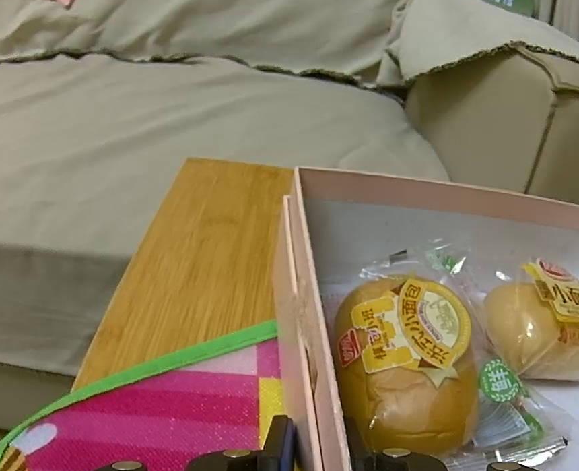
In this image, the depth of the beige fabric-covered sofa seen at (x=54, y=134) is roughly 0.600 metres.
The point at (x=58, y=415) lies at roughly 0.173 metres from the camera.
In camera coordinates, the point at (x=232, y=155) has a depth of 0.585 metres.
From the look of it, the point at (x=172, y=6) is 0.918 metres from the camera.
The z-distance from the camera to the point at (x=475, y=374) is 0.184 metres.
From where the picture was taken, the point at (x=153, y=103) is about 0.703 metres away.
